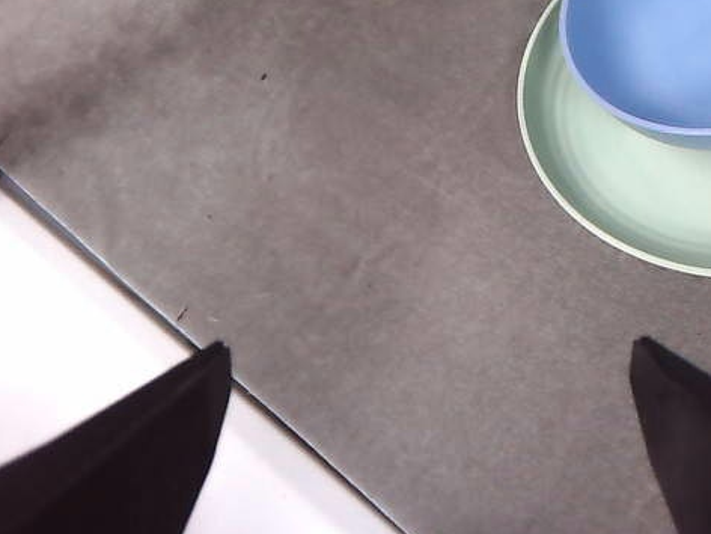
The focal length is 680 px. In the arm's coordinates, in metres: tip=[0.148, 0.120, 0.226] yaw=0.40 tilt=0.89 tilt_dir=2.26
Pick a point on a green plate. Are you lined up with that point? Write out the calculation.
Green plate: pixel (690, 216)
Going straight down, the gripper lands at: (585, 472)
Gap right in the picture ≈ 0.061 m
Gap up in the picture ≈ 0.111 m
Picture right, in the arm's axes = (cos(yaw), sin(yaw)) = (cos(0.40), sin(0.40)) = (0.921, 0.389)
Picture up, in the arm's axes = (-sin(yaw), cos(yaw)) = (-0.389, 0.921)
Move = gap right × picture right + gap up × picture up = 0.061 × (0.921, 0.389) + 0.111 × (-0.389, 0.921) = (0.013, 0.126) m
Goal = tip + move = (0.148, 0.120) + (0.013, 0.126) = (0.161, 0.246) m
Distance to move = √(0.013² + 0.126²) = 0.127 m
Lined up (within 0.02 m)? 0.127 ≥ 0.02, so no
